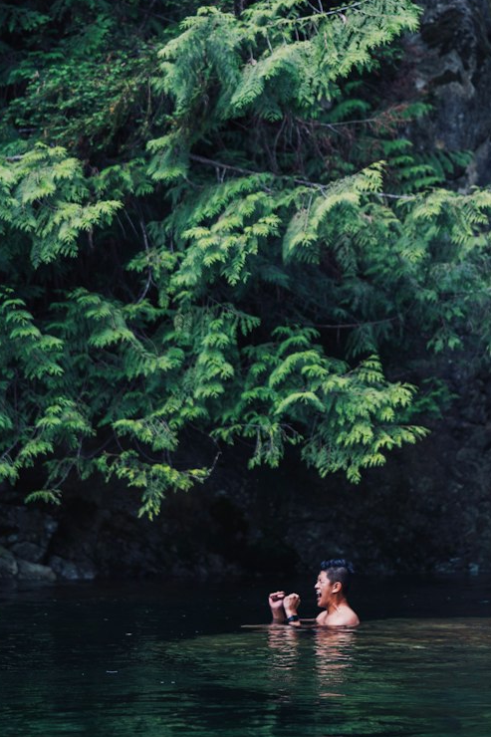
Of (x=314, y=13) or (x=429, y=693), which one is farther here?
(x=314, y=13)

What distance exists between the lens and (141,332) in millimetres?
16200

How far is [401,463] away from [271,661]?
25.1 feet

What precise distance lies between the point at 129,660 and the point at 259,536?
740 centimetres

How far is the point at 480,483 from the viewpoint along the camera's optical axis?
1878 cm

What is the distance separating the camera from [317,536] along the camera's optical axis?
1844 cm

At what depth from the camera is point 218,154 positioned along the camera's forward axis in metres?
16.9

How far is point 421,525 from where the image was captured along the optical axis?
1864 centimetres

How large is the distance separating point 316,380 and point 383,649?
13.7 feet

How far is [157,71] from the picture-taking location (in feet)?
53.0

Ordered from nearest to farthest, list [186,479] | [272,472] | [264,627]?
[264,627] < [186,479] < [272,472]

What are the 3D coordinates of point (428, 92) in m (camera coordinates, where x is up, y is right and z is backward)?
(3.25, 2.16, -19.01)

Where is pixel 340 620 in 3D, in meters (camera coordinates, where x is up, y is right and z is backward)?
(-1.94, 0.73, -12.76)

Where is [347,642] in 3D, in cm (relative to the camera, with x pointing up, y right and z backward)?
(-198, 74, -1197)

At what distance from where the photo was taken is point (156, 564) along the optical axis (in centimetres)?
1809

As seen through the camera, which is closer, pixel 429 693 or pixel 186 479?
pixel 429 693

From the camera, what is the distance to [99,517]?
58.8ft

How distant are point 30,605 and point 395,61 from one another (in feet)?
26.5

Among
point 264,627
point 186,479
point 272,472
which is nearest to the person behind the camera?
point 264,627

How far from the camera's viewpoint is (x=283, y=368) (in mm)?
15211

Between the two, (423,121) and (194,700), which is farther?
(423,121)

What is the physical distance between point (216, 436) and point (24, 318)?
2.23 meters

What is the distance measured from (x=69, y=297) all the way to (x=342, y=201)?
3155mm
